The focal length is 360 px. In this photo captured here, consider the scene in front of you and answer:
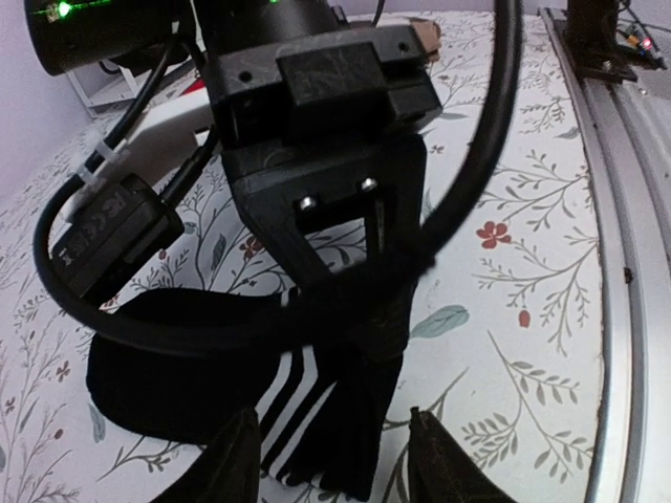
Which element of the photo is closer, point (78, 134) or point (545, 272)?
point (545, 272)

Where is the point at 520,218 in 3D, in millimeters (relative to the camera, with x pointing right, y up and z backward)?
(99, 15, -170)

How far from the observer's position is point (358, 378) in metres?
0.131

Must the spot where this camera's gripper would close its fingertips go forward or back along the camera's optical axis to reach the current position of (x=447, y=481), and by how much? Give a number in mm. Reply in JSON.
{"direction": "back", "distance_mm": 35}

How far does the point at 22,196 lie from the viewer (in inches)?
15.73

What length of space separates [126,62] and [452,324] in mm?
190

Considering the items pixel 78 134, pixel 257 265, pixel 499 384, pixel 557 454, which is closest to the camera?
pixel 557 454

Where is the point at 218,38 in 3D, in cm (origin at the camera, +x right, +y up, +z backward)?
(-4.2, 7.7, -11.3)

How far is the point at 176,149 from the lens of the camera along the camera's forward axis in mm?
119

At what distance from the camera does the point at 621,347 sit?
0.368 ft

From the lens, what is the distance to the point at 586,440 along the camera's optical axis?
0.312ft

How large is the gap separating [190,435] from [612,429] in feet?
0.561

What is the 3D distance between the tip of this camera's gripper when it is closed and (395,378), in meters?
0.045

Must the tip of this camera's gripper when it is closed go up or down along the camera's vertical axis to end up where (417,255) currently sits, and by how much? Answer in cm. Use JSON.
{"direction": "up", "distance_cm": 5.0}

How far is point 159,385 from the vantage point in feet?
0.487

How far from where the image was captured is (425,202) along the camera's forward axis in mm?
194

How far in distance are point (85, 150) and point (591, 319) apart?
58.1cm

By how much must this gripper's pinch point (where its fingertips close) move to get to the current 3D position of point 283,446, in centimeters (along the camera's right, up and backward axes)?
(-1.9, -2.6, -3.0)

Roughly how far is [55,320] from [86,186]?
17.7cm

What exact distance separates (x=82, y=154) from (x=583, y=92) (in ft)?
1.976

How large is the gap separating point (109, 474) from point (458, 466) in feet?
0.520

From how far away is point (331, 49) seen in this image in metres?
0.084

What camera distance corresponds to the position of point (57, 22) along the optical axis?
8.6 centimetres

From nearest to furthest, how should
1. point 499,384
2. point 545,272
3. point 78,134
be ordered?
point 499,384, point 545,272, point 78,134

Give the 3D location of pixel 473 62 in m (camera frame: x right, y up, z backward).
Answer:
(0.143, 0.186, -0.309)

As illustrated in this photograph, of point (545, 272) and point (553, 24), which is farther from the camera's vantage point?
point (553, 24)

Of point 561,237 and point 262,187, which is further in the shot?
point 561,237
